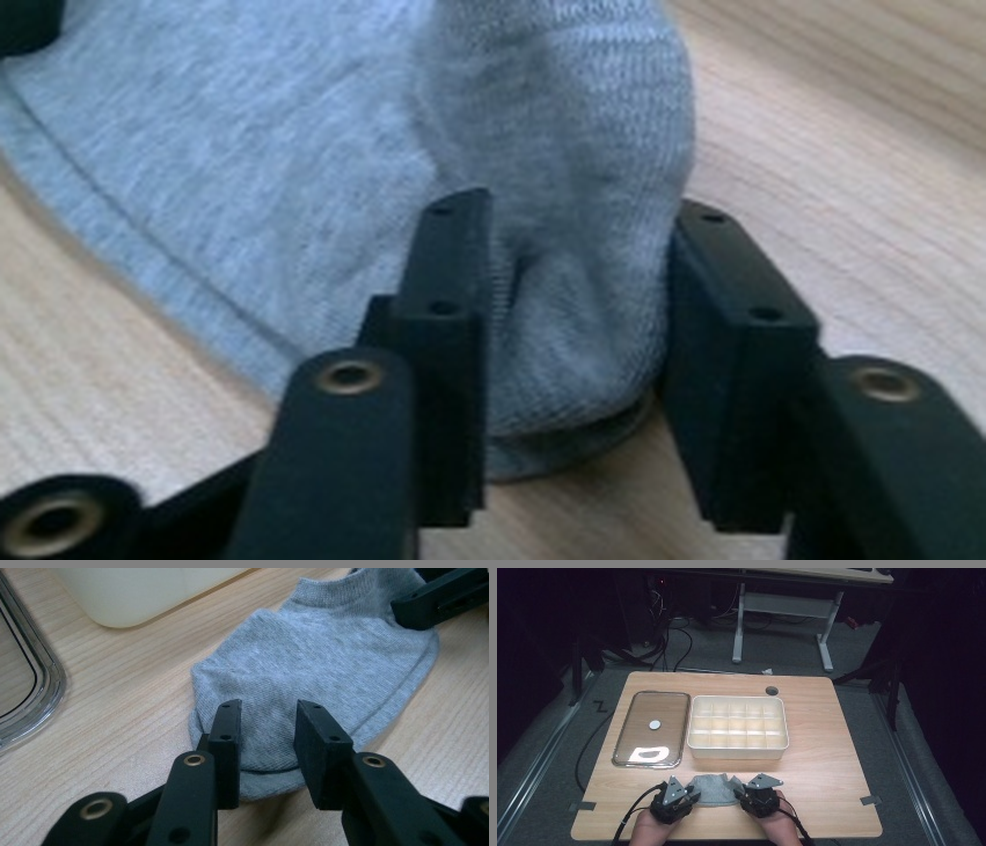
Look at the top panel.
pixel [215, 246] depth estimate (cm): 10.9
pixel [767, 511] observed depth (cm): 7.3
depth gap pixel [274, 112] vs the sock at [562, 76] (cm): 3.5
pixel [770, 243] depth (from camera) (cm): 11.6
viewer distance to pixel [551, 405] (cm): 8.7
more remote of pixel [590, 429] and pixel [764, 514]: pixel [590, 429]
